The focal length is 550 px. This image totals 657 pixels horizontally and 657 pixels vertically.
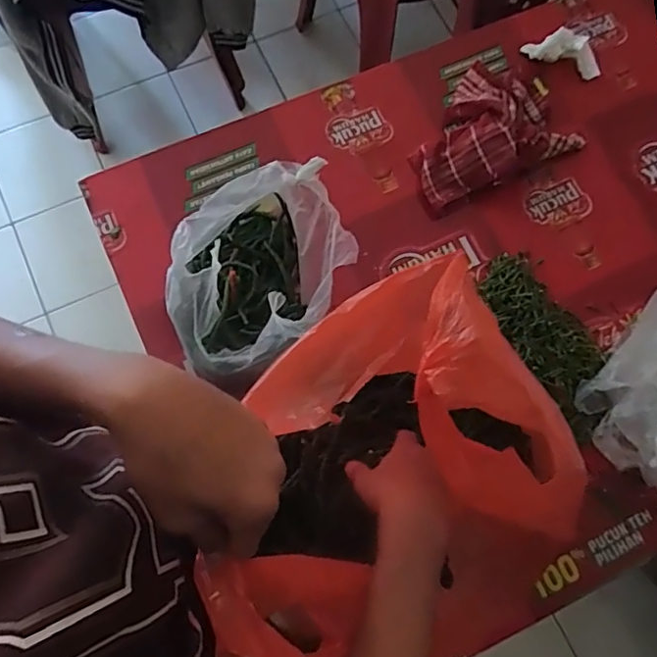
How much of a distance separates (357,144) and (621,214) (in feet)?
1.38

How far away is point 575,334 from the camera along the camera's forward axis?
0.78 m

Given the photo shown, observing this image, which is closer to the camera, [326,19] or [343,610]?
[343,610]

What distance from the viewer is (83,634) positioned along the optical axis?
0.25 metres

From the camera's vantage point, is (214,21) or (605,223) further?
(214,21)

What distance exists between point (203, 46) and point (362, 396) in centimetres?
146.3

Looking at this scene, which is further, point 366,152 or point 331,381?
point 366,152

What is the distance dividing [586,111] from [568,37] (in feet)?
0.39

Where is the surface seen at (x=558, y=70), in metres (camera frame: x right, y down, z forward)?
(0.371, -0.417, 0.899)

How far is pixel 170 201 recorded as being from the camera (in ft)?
2.79

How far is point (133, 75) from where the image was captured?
1690 millimetres

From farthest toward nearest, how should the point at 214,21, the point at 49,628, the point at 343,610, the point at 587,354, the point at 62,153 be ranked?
the point at 62,153, the point at 214,21, the point at 587,354, the point at 343,610, the point at 49,628

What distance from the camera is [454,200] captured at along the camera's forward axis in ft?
2.68

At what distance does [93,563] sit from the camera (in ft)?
0.91

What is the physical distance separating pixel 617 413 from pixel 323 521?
403mm

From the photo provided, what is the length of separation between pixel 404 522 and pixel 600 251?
0.59m

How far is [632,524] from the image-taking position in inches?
29.03

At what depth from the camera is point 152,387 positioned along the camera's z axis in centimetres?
29.6

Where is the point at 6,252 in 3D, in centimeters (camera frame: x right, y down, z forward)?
(-97.3, -22.9, 163.8)

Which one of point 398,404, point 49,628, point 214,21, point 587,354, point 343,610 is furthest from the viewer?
point 214,21

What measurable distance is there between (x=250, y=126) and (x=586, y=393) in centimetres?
62.0

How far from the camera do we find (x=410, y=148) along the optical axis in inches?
33.27

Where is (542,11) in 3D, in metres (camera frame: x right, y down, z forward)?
(0.360, -0.534, 0.937)
